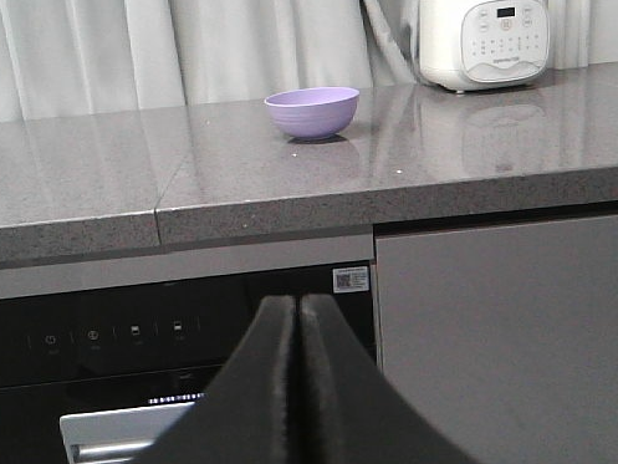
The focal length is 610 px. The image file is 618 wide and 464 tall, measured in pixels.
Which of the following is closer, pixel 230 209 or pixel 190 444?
pixel 190 444

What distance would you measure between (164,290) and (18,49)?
2.504 ft

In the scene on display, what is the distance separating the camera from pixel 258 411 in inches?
3.14

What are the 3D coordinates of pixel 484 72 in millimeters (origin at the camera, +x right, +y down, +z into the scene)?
(296, -269, 1042)

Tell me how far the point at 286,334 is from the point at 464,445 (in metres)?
0.764

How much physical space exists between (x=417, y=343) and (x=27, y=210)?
1.525ft

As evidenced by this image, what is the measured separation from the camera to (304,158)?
0.786 m

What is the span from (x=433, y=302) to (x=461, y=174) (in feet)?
0.498

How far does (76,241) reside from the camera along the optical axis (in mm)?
655

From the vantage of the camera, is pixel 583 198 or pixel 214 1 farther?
pixel 214 1

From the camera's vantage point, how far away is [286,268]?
69.8 centimetres

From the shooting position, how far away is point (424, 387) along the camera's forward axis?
0.765 m

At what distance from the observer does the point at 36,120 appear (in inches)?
48.82

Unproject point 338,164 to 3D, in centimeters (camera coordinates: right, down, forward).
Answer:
(3.6, -8.1, 74.9)

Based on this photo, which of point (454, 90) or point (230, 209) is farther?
point (454, 90)

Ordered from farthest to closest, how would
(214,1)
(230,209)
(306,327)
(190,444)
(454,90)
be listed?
(214,1), (454,90), (230,209), (306,327), (190,444)

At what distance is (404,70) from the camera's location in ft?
4.093

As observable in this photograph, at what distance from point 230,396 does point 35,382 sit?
737mm

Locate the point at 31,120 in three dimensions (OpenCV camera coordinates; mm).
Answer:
(-559, -226, 1244)

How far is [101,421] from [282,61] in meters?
0.767

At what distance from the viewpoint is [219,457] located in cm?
6.9

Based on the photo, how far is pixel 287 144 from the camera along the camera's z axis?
0.862m

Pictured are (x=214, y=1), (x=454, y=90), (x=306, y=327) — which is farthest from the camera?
(x=214, y=1)
